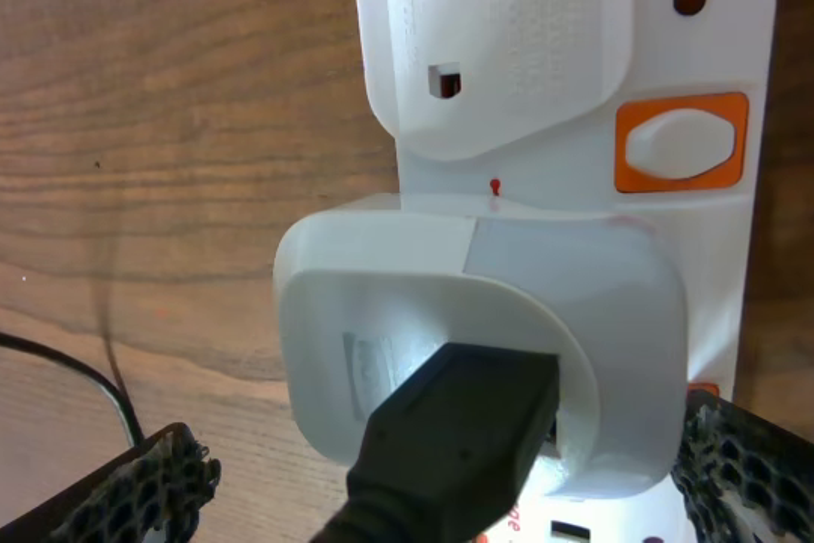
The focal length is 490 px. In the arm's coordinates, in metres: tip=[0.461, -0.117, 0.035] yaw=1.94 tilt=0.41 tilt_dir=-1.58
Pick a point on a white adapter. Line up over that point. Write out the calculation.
White adapter: at (569, 110)
Going straight down, the gripper lands at: (480, 354)
Gap right in the picture ≈ 0.021 m
Gap up in the picture ≈ 0.063 m
Picture right, in the arm's axes = (cos(yaw), sin(yaw)) = (cos(1.94), sin(1.94)) = (-0.361, 0.933)
Picture up, in the arm's axes = (-sin(yaw), cos(yaw)) = (-0.933, -0.361)
Move = gap right · picture right + gap up · picture up = 0.021 · (-0.361, 0.933) + 0.063 · (-0.933, -0.361) = (-0.066, -0.003) m
Target = tip + move = (0.461, -0.117) + (-0.066, -0.003) = (0.395, -0.120) m
Distance to move = √((-0.066)² + (-0.003)²) = 0.066 m
Lined up before moving (within 0.02 m)? 0.066 ≥ 0.02, so no
